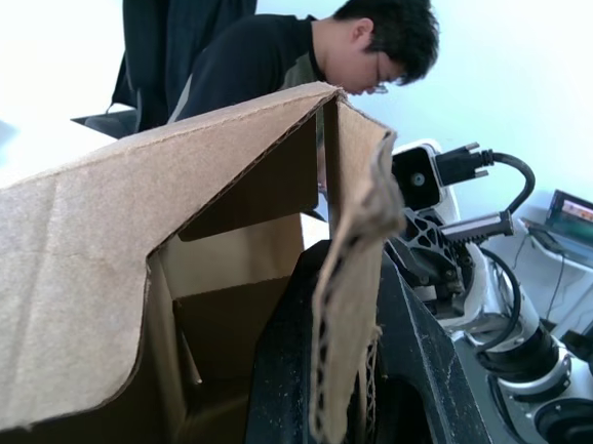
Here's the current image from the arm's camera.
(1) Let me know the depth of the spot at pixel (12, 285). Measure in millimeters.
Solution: ~63 mm
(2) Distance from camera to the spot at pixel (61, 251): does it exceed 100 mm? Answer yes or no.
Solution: no
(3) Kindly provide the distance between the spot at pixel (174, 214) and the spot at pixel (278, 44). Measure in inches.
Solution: ~36.7 in
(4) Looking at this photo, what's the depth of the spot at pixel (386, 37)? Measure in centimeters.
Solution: ~89.3 cm
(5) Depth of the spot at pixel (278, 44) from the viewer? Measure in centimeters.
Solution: ~90.5 cm
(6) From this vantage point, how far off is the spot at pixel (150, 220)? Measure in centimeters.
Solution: ~6.2 cm
